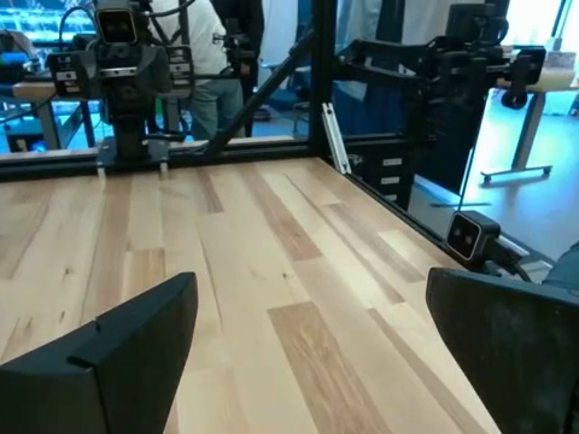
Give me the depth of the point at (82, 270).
41.6 cm.
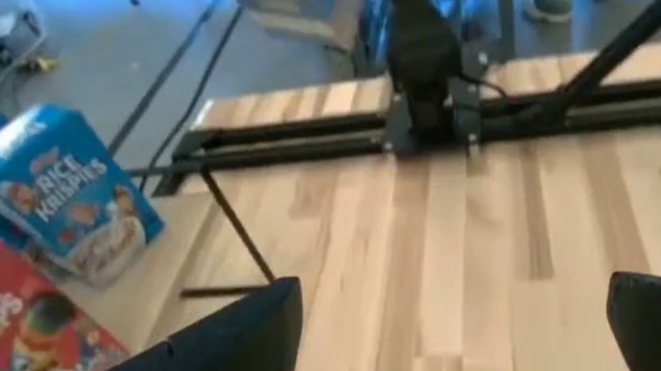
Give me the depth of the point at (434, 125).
67.0 cm.
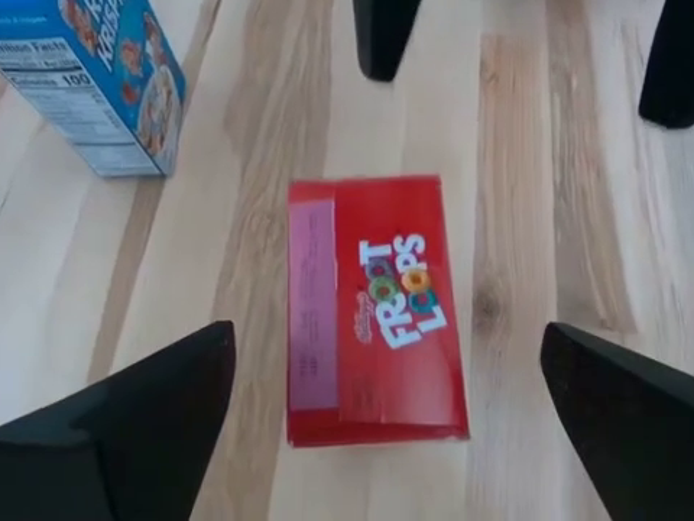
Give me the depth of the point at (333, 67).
30.5 cm.
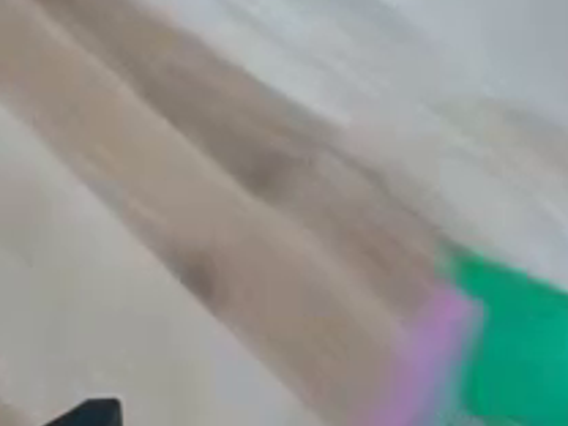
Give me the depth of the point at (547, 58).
31.4 cm.
